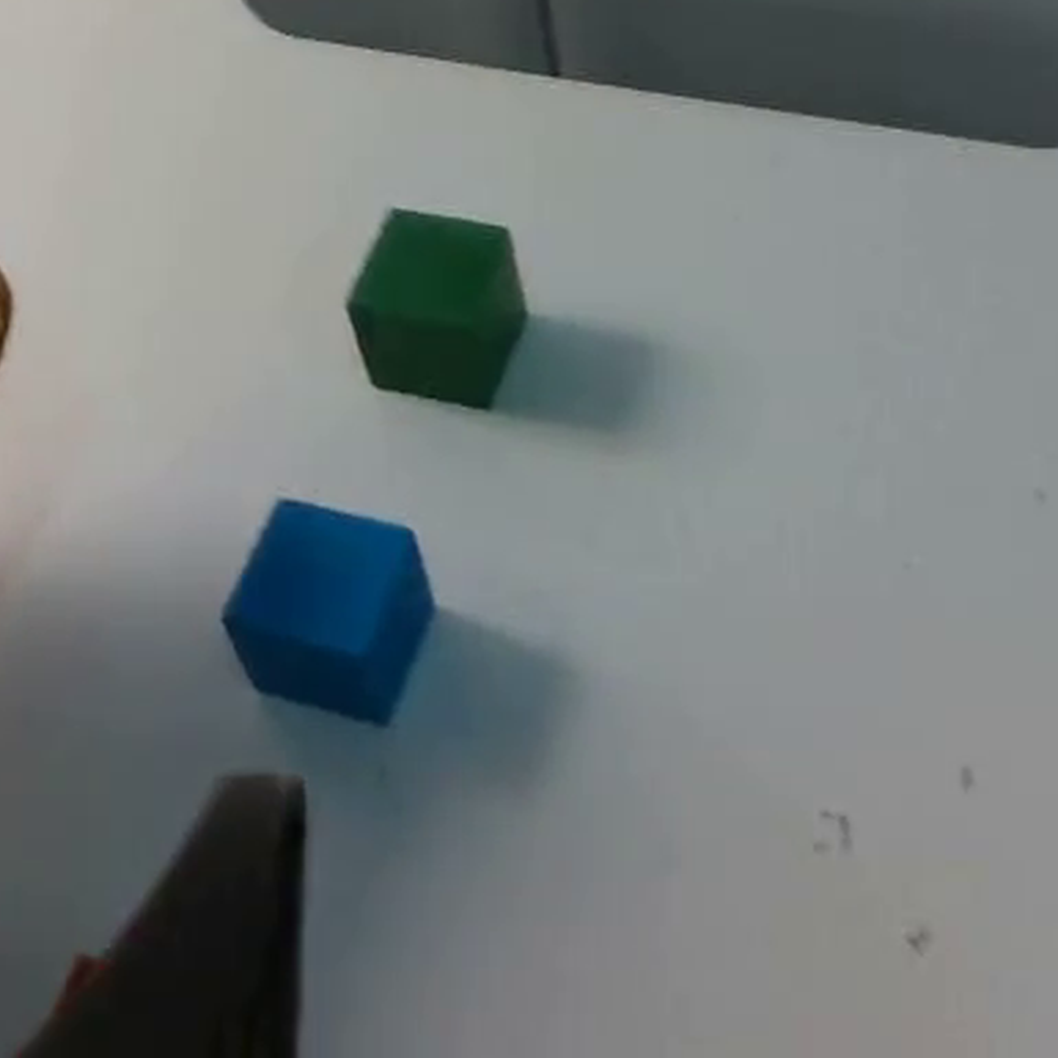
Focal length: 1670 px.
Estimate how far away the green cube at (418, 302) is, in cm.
63.6
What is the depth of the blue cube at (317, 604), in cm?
58.0
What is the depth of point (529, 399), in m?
0.645
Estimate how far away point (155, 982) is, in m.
0.089
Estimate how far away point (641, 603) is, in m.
0.584
